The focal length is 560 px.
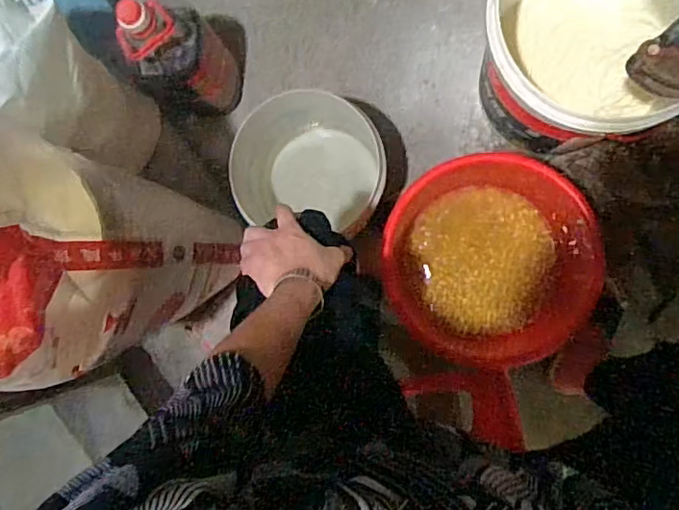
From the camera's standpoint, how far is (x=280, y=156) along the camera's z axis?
1200 millimetres

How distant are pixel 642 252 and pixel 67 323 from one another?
98.7cm

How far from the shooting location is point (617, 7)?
3.095 ft

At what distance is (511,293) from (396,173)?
35.9 centimetres

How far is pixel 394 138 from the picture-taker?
1200mm

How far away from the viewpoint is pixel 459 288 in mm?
1050

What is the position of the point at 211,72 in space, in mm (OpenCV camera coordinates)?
(-254, -360, 1109)

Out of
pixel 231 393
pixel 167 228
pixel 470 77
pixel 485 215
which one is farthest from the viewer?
pixel 470 77

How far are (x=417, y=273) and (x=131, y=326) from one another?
0.521 m

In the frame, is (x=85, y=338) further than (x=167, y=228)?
No

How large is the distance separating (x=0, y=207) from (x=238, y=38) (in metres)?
0.778

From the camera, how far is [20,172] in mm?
614

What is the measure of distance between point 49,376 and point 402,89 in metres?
0.867

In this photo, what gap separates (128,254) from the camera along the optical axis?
0.738m

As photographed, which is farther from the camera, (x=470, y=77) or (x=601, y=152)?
(x=470, y=77)

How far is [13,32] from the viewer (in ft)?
2.654

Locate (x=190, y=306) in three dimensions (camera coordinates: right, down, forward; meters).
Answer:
(-0.268, 0.093, 1.014)

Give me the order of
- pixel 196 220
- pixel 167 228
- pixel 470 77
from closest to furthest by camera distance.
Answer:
pixel 167 228 < pixel 196 220 < pixel 470 77

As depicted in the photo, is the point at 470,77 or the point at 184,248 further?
the point at 470,77

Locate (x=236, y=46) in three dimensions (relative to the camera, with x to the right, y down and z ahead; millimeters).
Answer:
(-224, -452, 1219)

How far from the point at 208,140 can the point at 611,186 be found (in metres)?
0.786

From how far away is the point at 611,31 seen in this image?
95.1 cm

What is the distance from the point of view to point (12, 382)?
0.615 meters
